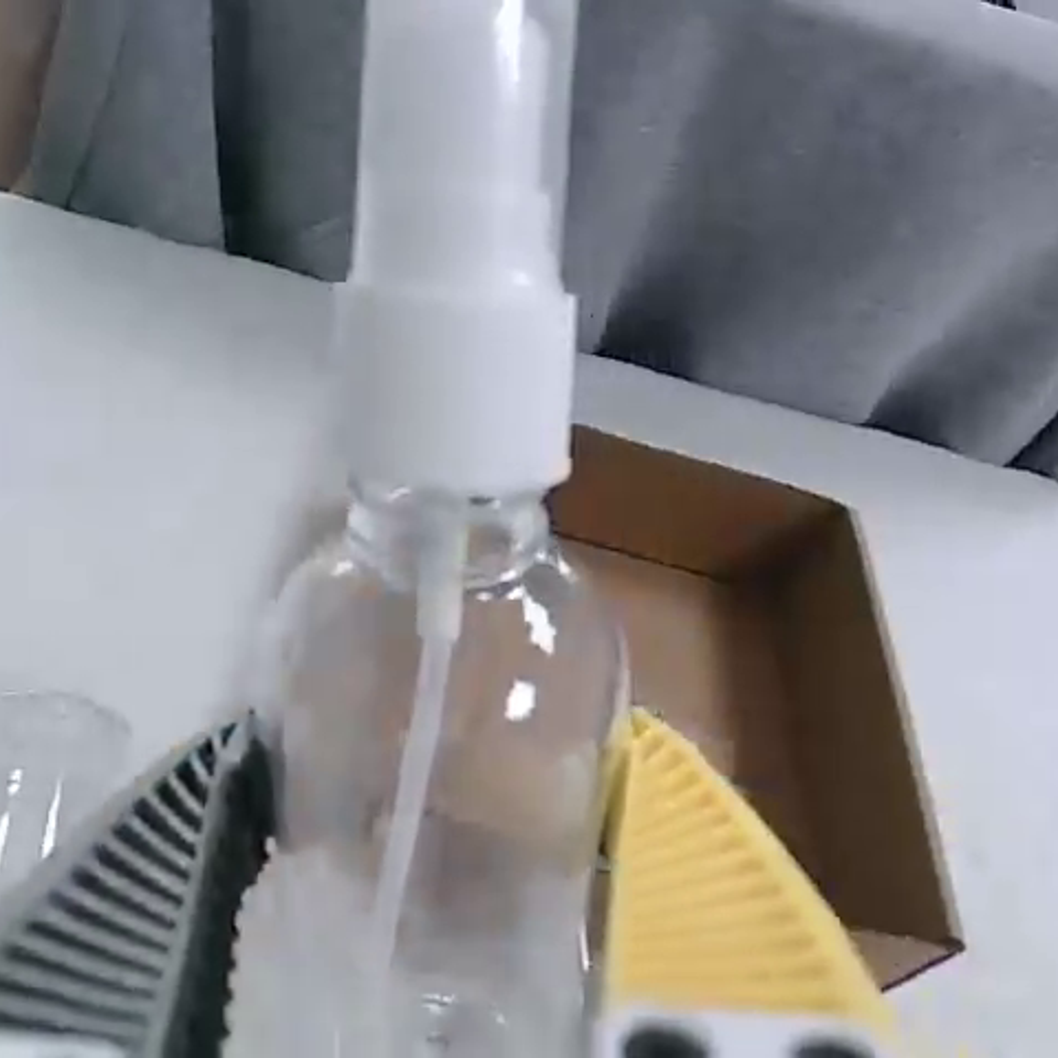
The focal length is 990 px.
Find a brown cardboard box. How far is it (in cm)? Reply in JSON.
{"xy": [737, 574], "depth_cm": 36.8}
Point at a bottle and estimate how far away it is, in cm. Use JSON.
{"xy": [441, 673], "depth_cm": 10.1}
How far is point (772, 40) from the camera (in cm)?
36.8
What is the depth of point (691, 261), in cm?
44.8
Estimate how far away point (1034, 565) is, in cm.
40.4
